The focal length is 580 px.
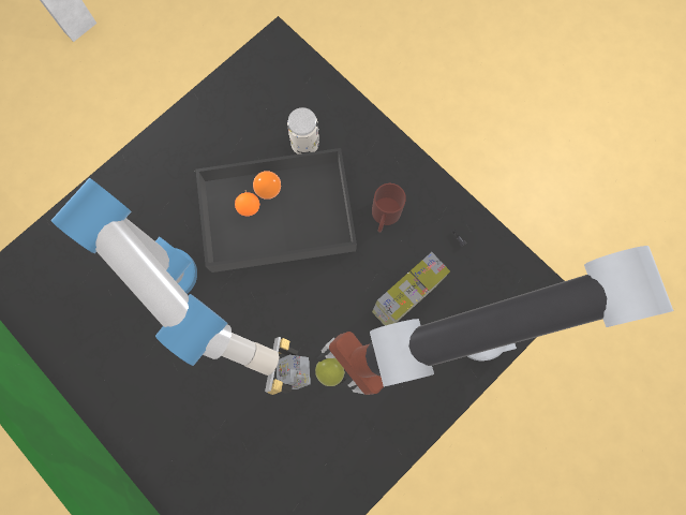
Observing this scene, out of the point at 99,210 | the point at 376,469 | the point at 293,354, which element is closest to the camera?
the point at 99,210

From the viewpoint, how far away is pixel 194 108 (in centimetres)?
160.1

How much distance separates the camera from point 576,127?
7.638 feet

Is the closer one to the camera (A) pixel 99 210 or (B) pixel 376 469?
(A) pixel 99 210

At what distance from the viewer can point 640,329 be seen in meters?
2.15

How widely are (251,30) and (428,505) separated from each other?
1.97 meters

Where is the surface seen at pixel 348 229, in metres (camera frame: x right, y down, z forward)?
(0.015, -0.075, 1.524)

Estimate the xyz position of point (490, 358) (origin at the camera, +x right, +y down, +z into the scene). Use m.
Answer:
(0.358, 0.247, 1.423)

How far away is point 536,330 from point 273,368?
55.9 cm

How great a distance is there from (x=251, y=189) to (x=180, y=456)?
27.57 inches

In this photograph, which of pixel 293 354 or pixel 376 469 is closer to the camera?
pixel 293 354

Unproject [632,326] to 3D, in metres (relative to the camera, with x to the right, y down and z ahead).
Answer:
(1.058, 0.253, 2.152)

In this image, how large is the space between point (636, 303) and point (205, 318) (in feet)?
2.46

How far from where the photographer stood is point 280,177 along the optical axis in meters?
1.55

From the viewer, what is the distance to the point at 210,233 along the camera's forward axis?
151.8cm

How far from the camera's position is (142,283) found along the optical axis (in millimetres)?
1102

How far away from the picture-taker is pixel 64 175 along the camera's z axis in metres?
2.26

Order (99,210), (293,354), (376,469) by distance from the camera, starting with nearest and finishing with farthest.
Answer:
(99,210) < (293,354) < (376,469)

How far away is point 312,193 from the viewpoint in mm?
1545

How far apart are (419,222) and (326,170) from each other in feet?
0.94

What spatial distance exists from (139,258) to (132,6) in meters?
1.78

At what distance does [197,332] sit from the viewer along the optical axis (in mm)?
1125
